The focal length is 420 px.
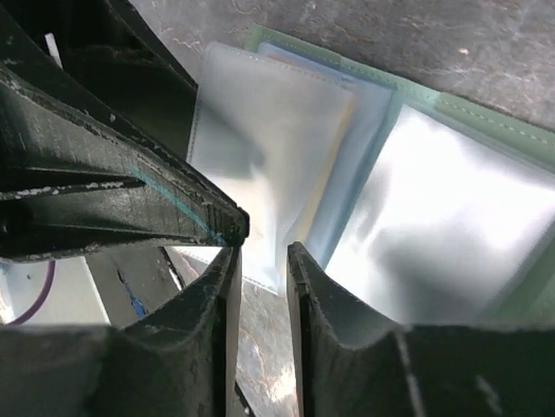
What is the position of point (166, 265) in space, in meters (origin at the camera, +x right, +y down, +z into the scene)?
(-0.076, 0.039, 0.282)

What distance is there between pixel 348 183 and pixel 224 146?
0.049m

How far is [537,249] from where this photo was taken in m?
0.119

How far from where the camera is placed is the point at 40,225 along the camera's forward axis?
0.437 ft

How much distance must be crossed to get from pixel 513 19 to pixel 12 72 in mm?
134

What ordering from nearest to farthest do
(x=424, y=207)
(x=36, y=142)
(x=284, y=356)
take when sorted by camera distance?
(x=36, y=142), (x=424, y=207), (x=284, y=356)

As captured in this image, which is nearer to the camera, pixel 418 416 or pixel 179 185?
pixel 418 416

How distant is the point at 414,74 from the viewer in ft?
0.468

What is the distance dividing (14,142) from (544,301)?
0.158 meters

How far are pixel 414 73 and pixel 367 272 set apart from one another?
0.073 metres

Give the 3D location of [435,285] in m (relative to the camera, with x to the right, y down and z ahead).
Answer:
(0.051, 0.025, 0.136)

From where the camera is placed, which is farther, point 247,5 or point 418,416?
point 247,5

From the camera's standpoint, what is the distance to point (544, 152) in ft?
0.381

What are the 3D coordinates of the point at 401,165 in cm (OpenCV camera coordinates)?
(4.2, -1.5, 14.2)

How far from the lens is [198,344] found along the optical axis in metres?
0.071

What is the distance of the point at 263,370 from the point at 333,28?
0.167 meters

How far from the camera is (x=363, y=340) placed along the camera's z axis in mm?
66

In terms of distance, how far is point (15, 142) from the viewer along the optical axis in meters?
0.115

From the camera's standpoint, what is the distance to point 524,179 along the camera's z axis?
0.119m

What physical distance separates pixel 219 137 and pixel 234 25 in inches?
3.61

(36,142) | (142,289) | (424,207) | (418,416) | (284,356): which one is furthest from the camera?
(142,289)

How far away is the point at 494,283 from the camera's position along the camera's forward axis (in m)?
0.126

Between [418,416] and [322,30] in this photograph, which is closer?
[418,416]
